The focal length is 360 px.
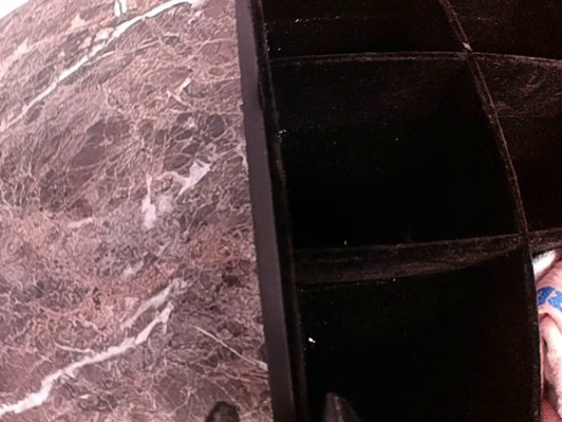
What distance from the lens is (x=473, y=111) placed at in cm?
12.6

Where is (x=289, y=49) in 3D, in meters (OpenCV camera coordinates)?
(0.005, -0.091, 0.191)

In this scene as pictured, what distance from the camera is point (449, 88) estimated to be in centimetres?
14.0

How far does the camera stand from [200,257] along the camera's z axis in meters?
0.166

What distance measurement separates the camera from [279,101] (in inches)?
5.83

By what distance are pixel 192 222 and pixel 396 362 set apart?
0.375 feet

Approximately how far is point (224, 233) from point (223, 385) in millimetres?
71

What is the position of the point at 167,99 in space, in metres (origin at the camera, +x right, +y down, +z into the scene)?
(-0.063, -0.062, 0.188)

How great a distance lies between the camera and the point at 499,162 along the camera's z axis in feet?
0.375

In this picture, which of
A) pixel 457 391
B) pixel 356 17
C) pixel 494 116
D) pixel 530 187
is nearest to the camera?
pixel 494 116

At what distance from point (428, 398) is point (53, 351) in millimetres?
189

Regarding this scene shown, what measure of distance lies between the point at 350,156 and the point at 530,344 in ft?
0.372

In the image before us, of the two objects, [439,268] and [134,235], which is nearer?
[439,268]

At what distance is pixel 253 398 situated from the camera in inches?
5.83

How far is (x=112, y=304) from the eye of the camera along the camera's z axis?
0.532ft

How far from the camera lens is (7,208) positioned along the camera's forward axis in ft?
0.587

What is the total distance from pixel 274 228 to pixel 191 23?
17.5cm

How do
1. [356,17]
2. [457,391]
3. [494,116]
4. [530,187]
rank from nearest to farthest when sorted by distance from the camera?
[494,116] → [457,391] → [530,187] → [356,17]

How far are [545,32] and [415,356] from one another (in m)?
0.194

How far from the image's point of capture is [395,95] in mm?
147

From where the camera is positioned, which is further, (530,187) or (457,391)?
(530,187)

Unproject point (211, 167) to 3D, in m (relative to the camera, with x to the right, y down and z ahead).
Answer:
(-0.034, -0.021, 0.177)

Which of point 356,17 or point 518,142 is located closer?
point 518,142
